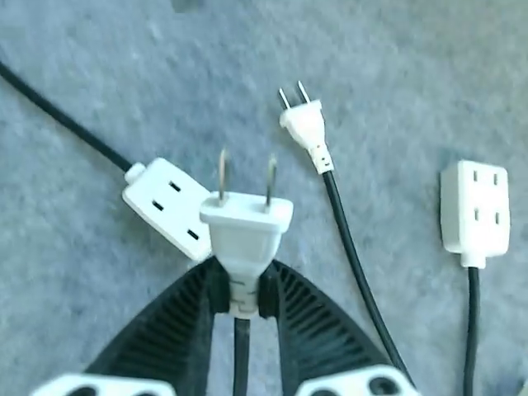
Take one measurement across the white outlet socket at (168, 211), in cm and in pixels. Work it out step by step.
Actual span ≈ 2.9 cm
Opposite edges: (154, 229), (195, 181)
Span in pixels = √((195 - 154)² + (229 - 181)²) = 63 px
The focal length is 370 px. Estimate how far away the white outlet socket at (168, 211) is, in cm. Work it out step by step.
Depth = focal length × actual span / span in pixels = 370 × 2.9 / 63 = 17.0 cm
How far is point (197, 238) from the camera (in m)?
0.171
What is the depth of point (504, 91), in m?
0.241
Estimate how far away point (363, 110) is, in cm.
22.3
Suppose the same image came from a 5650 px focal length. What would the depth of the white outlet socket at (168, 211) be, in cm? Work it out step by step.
Depth = focal length × actual span / span in pixels = 5650 × 2.9 / 63 = 260.1 cm
